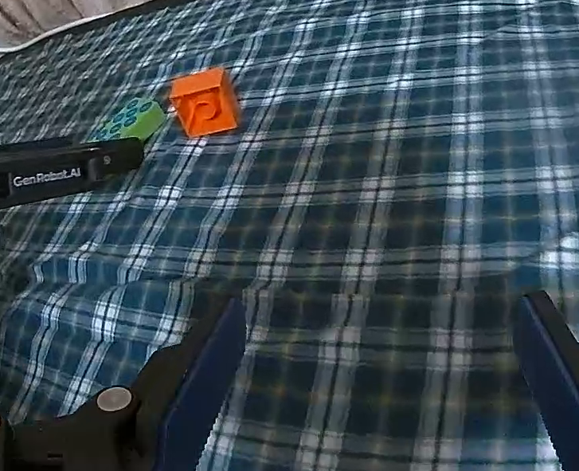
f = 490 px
[request] Along the viewing direction, how far away is point (487, 458)? No need to be exact.
[reply] 13 centimetres.
[request] Point (369, 139) to point (80, 7), how far? No need to be exact.
[reply] It comes to 49 centimetres.
[request] What's the distance to point (368, 293) from the camera position? No need to be exact.
[reply] Roughly 18 centimetres from the viewpoint.
[request] camera to point (80, 7) distance pls
No need to be exact.
[reply] Roughly 53 centimetres.
[request] how far is it point (368, 293) to point (129, 123)
No need to be exact.
[reply] That's roughly 20 centimetres.
[request] I need to know which of point (269, 26) and point (49, 300) is farther from the camera.
[reply] My answer is point (269, 26).
[request] Which object has the greater depth, point (129, 123) or point (369, 139)?
[reply] Looks like point (129, 123).
